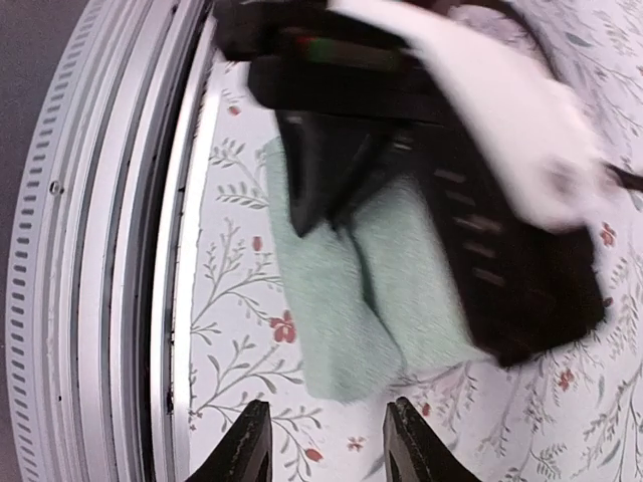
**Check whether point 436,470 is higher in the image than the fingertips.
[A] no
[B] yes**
A

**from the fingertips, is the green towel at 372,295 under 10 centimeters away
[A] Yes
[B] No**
A

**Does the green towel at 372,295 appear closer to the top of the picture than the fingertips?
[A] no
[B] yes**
B

